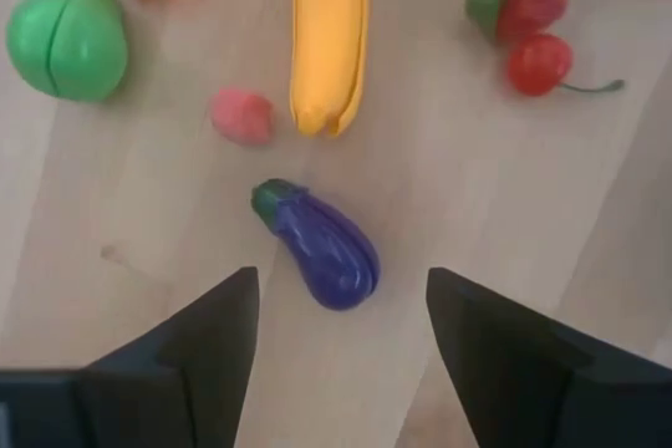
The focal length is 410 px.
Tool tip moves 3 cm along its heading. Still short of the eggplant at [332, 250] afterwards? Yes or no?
yes
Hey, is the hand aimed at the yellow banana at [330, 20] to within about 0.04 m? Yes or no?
no
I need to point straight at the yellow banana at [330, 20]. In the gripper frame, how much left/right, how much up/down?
right: 3 mm / up: 76 mm
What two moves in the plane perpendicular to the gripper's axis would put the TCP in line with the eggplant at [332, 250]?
right: 5 mm / down: 20 mm
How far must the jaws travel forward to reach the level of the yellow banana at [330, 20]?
94 mm
